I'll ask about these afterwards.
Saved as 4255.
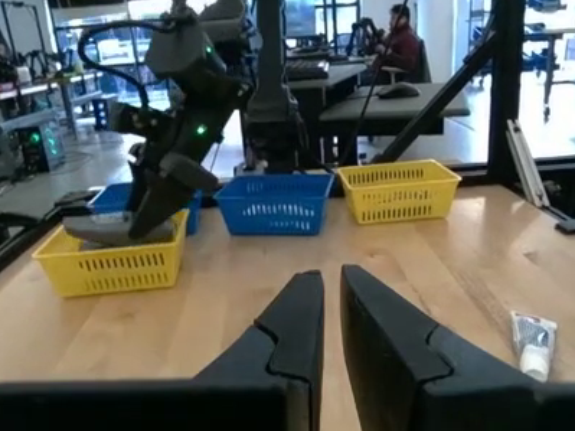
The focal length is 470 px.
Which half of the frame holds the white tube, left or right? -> right
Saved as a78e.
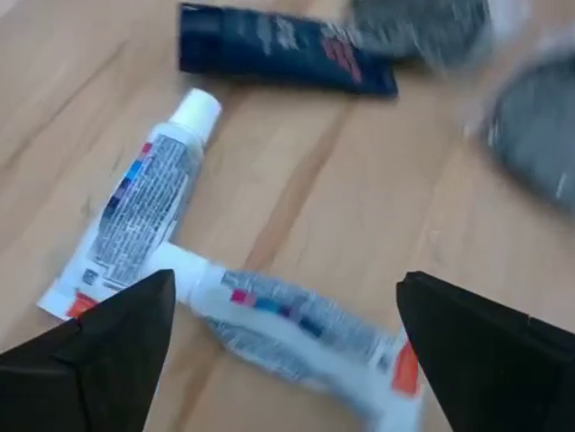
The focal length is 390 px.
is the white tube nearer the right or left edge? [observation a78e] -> left
